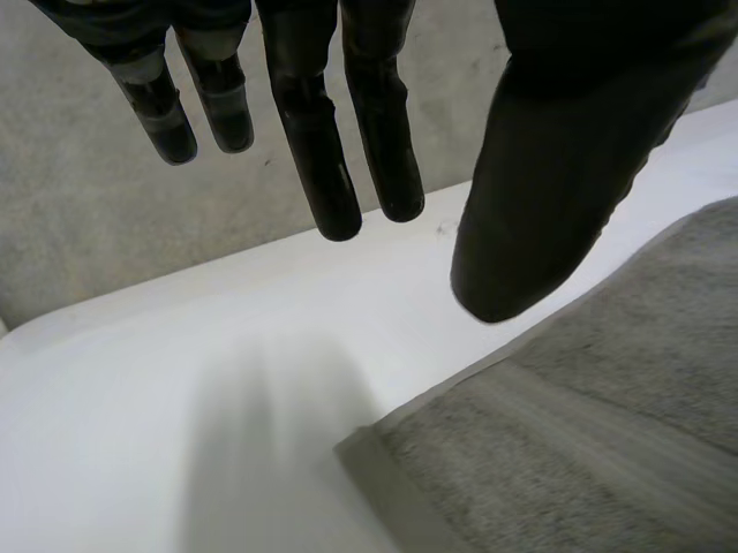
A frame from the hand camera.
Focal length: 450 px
<question>Along the viewing direction, how far away is the spot at pixel (x=664, y=179)? A rough figure will do. Write numbers in words.</question>
<answer>forty-nine centimetres</answer>
<question>The spot at pixel (x=381, y=254) — depth? A rough figure will do. Write numbers in words.</question>
<answer>forty-seven centimetres</answer>
<question>What's the distance from my viewpoint to the spot at pixel (x=140, y=372)? A rough figure will do. Write numbers in words.</question>
<answer>thirty-five centimetres</answer>
<question>What is the direct line distance between the spot at pixel (x=114, y=524) and the spot at pixel (x=140, y=372)? A rough figure will do. Write numbers in words.</question>
<answer>sixteen centimetres</answer>
<question>Please tell me the depth of the spot at pixel (x=224, y=470) as seen from the camera. A rough figure will do. Write numbers in words.</question>
<answer>twenty-three centimetres</answer>
<question>Which one is less deep in the scene, the spot at pixel (x=114, y=524) or the spot at pixel (x=290, y=365)?</question>
<answer>the spot at pixel (x=114, y=524)</answer>
